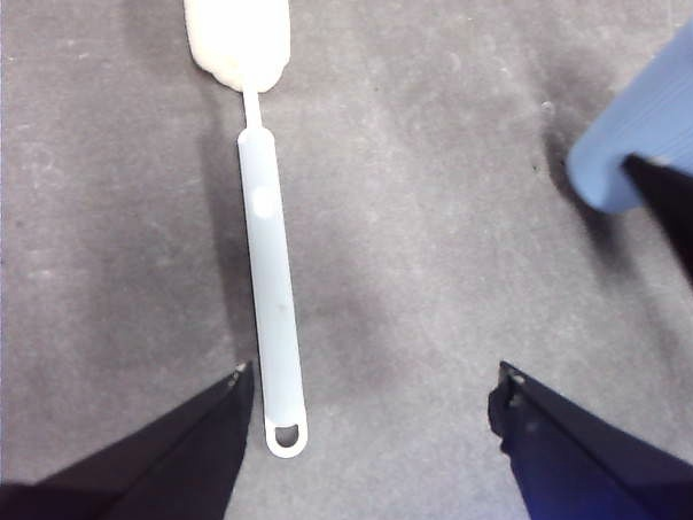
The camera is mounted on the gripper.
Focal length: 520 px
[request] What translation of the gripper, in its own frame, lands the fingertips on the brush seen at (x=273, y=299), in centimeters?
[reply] 5.0 cm to the left; 2.7 cm down; 11.9 cm forward
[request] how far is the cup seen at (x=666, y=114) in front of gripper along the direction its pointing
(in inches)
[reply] 6.5 in
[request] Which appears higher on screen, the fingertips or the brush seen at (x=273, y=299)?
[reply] The brush seen at (x=273, y=299)
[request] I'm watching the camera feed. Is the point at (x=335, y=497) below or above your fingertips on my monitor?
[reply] Below
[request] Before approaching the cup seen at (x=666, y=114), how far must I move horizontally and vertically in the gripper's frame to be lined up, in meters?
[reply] 0.148 m to the right; 0.056 m up
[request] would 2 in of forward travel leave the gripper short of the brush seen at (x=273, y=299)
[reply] Yes
